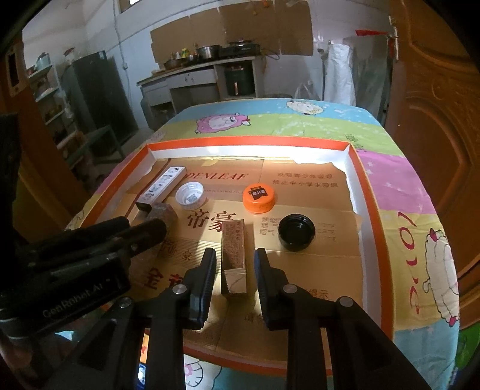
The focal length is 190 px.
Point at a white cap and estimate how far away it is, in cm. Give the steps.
Position in the image: (190, 196)
Edge pixels: (175, 199), (204, 192)
Size in pixels = sqrt((204 - 175)^2 + (199 - 192)^2) = 30 px
True size: about 3.1 cm
Distance from the camera = focal length * true size / size in pixels = 190 * 3.1 / 30 = 19.6 cm
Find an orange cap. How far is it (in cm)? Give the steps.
Position in the image: (259, 197)
Edge pixels: (242, 198), (275, 198)
Size in pixels = 275 - 242 = 33 px
True size: about 3.0 cm
Distance from the camera = focal length * true size / size in pixels = 190 * 3.0 / 33 = 17.3 cm
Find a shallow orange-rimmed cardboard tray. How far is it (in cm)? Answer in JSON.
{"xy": [372, 192], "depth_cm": 13.0}
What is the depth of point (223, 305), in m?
0.122
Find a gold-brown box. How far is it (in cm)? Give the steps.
Position in the image: (235, 255)
Edge pixels: (221, 258), (244, 258)
Size in pixels = 244 - 221 = 23 px
True size: about 1.6 cm
Distance from the camera = focal length * true size / size in pixels = 190 * 1.6 / 23 = 13.2 cm
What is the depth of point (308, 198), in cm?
17.5
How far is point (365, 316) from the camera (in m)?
0.052
